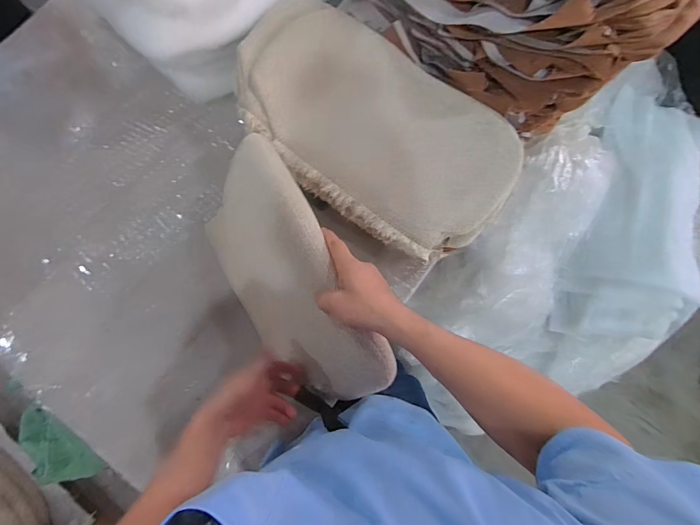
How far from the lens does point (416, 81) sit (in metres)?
0.641

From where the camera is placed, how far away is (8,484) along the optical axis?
111.4 cm

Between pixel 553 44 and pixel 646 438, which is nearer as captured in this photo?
pixel 553 44

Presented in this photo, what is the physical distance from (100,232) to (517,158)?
77.4 cm

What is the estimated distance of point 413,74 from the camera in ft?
2.104

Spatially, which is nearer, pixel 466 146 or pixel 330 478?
pixel 330 478

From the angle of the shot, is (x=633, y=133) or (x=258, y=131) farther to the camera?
(x=633, y=133)

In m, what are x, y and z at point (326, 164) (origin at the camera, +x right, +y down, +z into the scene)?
(-0.040, -0.171, 0.632)

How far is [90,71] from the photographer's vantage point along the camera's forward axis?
0.775m

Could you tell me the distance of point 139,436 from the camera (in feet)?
2.035

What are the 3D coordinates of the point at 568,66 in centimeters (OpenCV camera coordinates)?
(33.3, -30.0, 55.5)

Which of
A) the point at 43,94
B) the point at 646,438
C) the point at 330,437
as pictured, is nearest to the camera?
the point at 330,437

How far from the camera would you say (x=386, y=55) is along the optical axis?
0.637 meters

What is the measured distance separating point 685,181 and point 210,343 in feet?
3.779

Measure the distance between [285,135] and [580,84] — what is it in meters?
0.480

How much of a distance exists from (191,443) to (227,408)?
57mm

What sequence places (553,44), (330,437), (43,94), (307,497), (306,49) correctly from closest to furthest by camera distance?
(307,497), (330,437), (553,44), (306,49), (43,94)

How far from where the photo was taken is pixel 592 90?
0.572 m

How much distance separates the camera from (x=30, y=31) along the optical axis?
2.612ft

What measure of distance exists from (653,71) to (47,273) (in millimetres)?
1463

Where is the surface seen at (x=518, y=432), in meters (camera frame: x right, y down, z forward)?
(0.166, 0.168, 0.358)

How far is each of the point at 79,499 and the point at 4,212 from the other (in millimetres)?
1020

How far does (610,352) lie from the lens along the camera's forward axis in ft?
3.092
